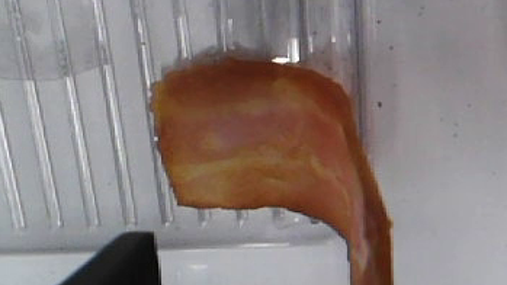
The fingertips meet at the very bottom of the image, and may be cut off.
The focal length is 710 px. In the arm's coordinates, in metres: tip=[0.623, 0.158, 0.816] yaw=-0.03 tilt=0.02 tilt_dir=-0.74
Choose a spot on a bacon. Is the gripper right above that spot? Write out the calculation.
Bacon: at (254, 134)
Spot straight below the gripper: (340, 196)
Error right in the picture ≈ -0.023 m
Error up in the picture ≈ -0.012 m (measured in the arm's xy plane; from this camera angle, the point appears above the landing spot)
Picture right, in the arm's axes = (cos(yaw), sin(yaw)) = (cos(-0.03), sin(-0.03)) = (1.000, -0.030)
Picture up, in the arm's axes = (-sin(yaw), cos(yaw)) = (0.030, 1.000)
Move = error right · picture right + error up · picture up = -0.023 · (1.000, -0.030) + (-0.012) · (0.030, 1.000) = (-0.023, -0.011) m
New position = tip + move = (0.623, 0.158) + (-0.023, -0.011) = (0.600, 0.147) m
Distance to move = √((-0.023)² + (-0.011)²) = 0.025 m
Lined up (within 0.02 m)? 0.025 ≥ 0.02, so no
